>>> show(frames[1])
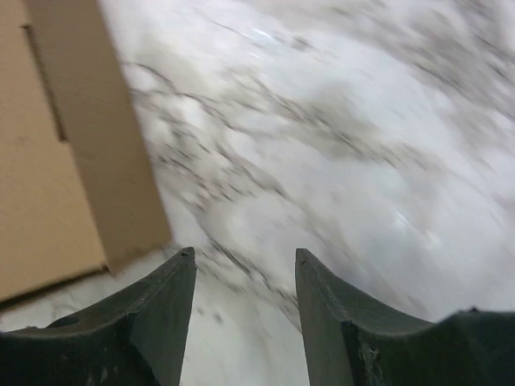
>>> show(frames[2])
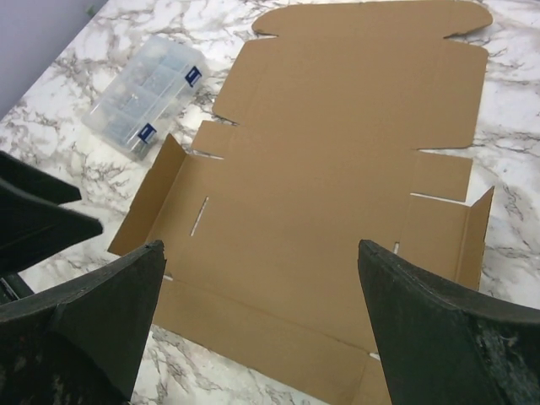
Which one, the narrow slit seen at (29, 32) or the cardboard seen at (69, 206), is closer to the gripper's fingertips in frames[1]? the cardboard
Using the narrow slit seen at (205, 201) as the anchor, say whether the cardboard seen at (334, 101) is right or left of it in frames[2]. right
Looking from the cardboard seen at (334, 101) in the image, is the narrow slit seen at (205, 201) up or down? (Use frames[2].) down
